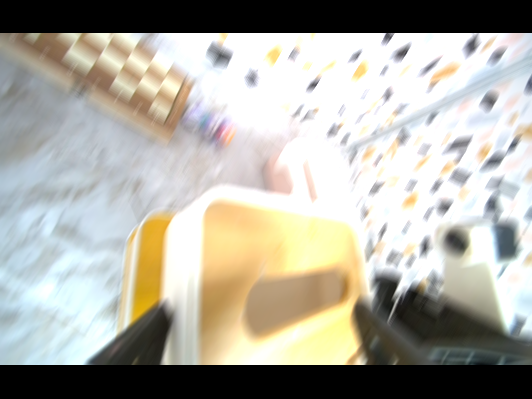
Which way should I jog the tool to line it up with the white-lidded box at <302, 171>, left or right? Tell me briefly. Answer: Going by the photo, right.
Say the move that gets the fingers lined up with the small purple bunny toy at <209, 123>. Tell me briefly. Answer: 10.5 centimeters left and 5.7 centimeters up.
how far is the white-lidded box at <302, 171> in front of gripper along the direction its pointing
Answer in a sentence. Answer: That'd be 35.1 centimeters.
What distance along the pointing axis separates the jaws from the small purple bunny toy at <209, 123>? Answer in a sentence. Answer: I'd say 33.0 centimeters.
